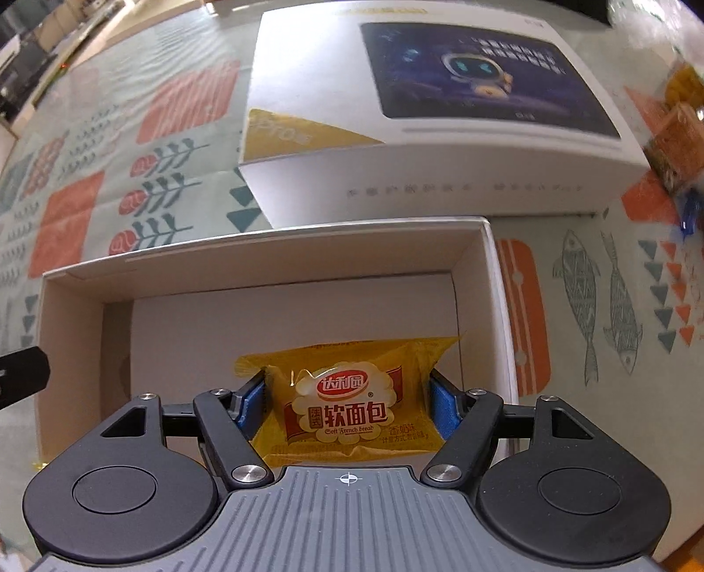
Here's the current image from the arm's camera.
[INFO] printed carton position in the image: (440, 132)
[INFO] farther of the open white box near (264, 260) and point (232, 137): Point (232, 137)
